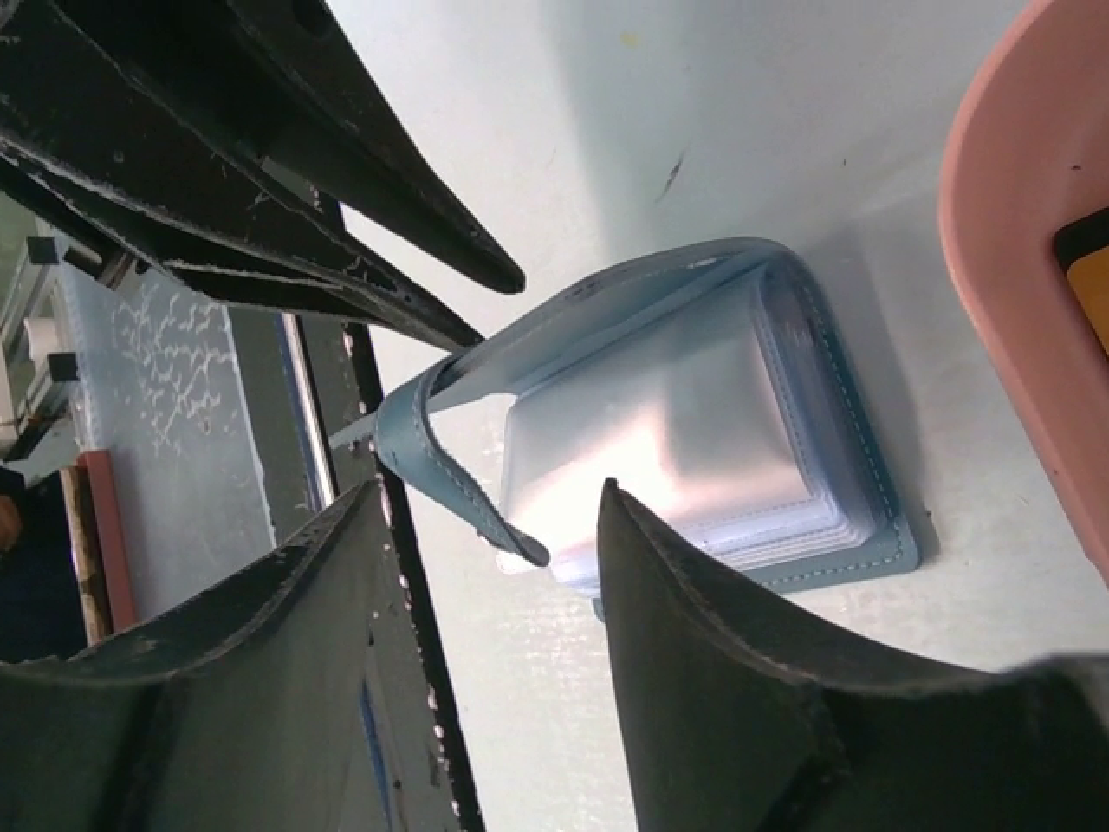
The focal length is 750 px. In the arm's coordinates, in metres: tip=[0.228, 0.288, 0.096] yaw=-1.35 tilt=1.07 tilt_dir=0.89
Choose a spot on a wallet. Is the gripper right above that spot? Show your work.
Wallet: pixel (674, 371)
Spot straight below the gripper: (680, 458)
Error right in the picture: about -0.003 m
Error up in the picture: about 0.023 m
Picture right, in the arm's axes = (cos(yaw), sin(yaw)) = (cos(-1.35), sin(-1.35)) = (0.219, -0.976)
Picture up, in the arm's axes = (-sin(yaw), cos(yaw)) = (0.976, 0.219)
Move = error right * picture right + error up * picture up = -0.003 * (0.219, -0.976) + 0.023 * (0.976, 0.219) = (0.022, 0.008) m
Target = tip + move = (0.228, 0.288) + (0.022, 0.008) = (0.250, 0.296) m
Length of the move = sqrt(0.022^2 + 0.008^2) = 0.023 m
Lined up (within 0.02 m)? 0.023 >= 0.02, so no
